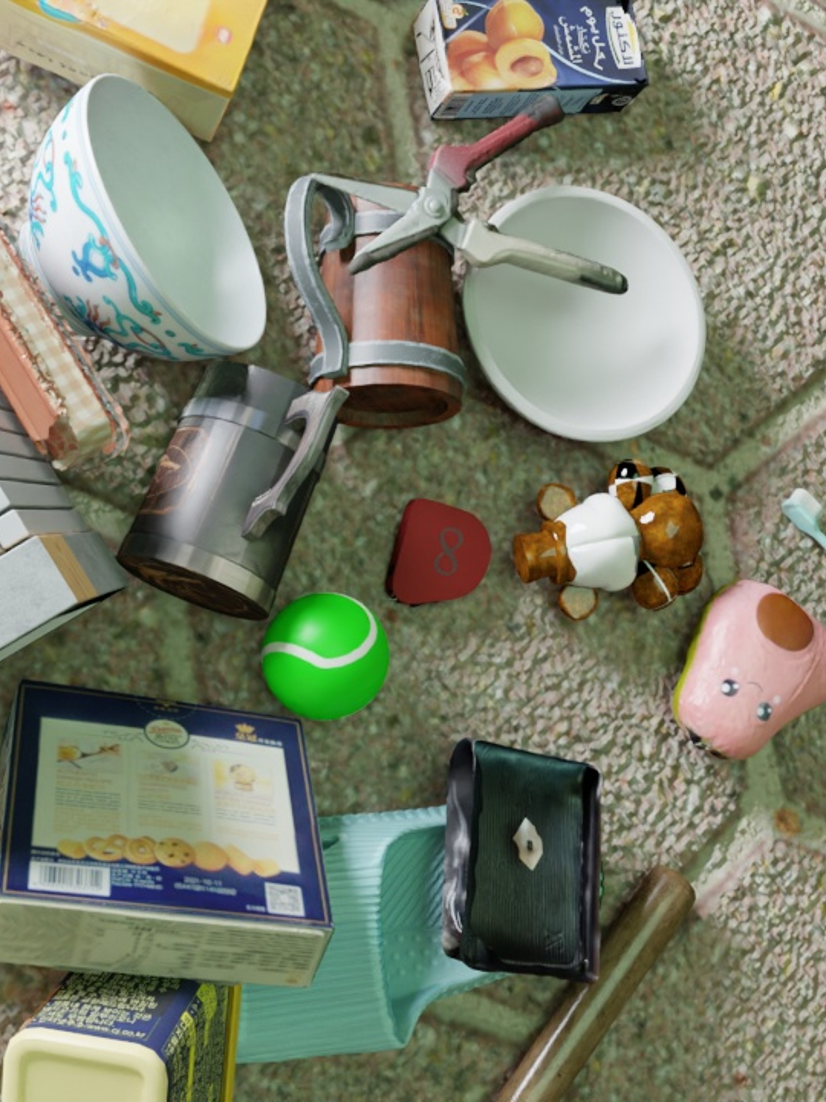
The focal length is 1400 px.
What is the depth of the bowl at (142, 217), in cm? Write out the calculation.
Edges: (142, 87), (142, 354)
Real size ≈ 13.1 cm
Apparent size = 354 − 87 = 267 px
Distance = focal length × real size / apparent size = 1400 × 13.1 / 267 = 68.7 cm
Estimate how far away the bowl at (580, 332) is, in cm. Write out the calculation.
Edges: (582, 186), (582, 442)
Real size ≈ 14.6 cm
Apparent size = 442 − 186 = 256 px
Distance = focal length × real size / apparent size = 1400 × 14.6 / 256 = 79.8 cm
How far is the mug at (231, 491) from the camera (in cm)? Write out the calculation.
Edges: (270, 370), (186, 601)
Real size ≈ 12.1 cm
Apparent size = √((270 − 186)² + (601 − 370)²) = 246 px
Distance = focal length × real size / apparent size = 1400 × 12.1 / 246 = 68.9 cm
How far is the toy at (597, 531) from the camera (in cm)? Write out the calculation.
Edges: (513, 539), (704, 539)
Real size ≈ 10.7 cm
Apparent size = 704 − 513 = 191 px
Distance = focal length × real size / apparent size = 1400 × 10.7 / 191 = 78.4 cm
